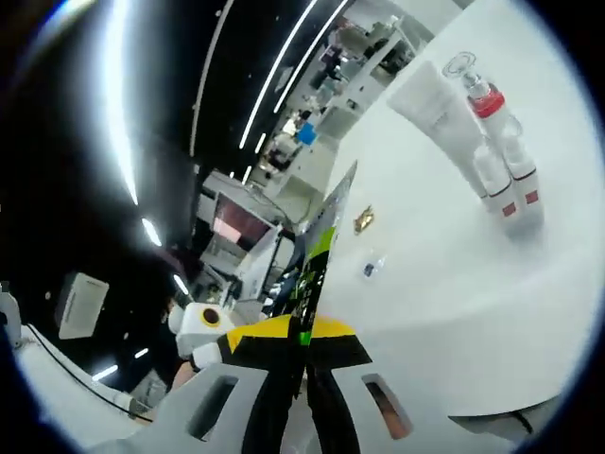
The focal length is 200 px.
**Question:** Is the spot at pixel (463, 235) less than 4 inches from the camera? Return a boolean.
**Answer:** false

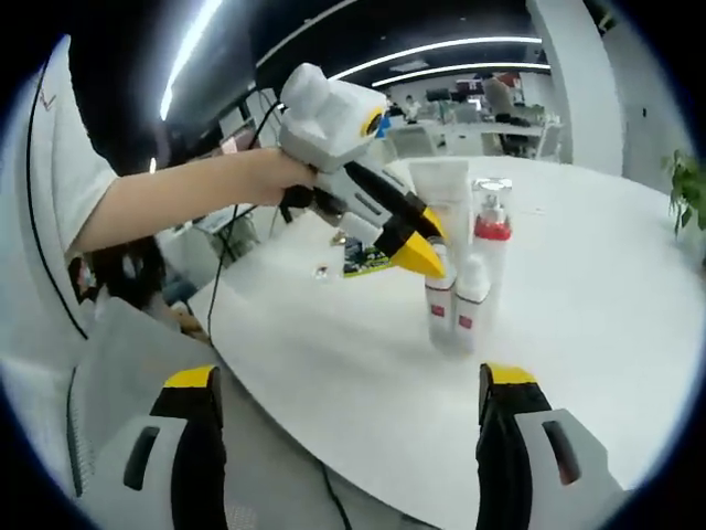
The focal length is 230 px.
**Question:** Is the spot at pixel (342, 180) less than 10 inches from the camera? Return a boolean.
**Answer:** true

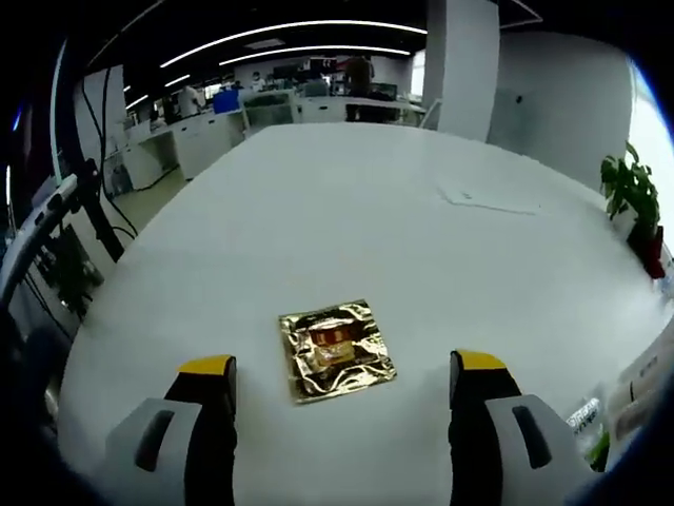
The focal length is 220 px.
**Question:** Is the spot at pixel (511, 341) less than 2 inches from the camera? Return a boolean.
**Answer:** false

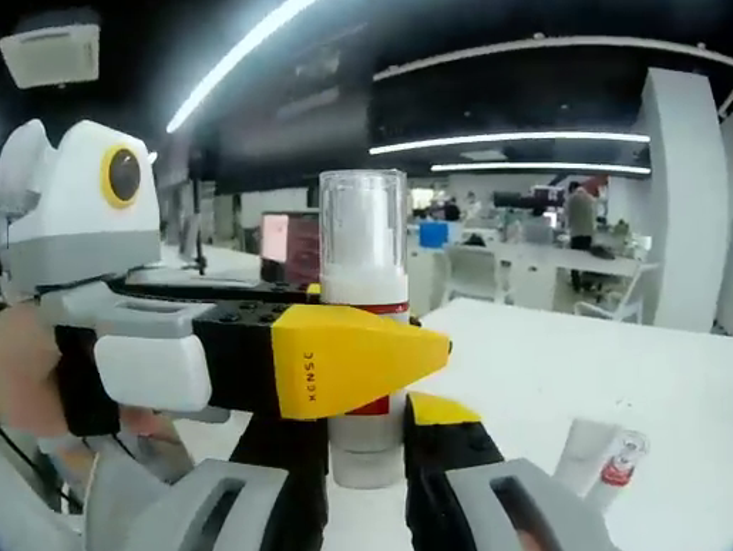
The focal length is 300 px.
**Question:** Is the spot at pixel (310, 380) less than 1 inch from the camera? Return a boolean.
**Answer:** false

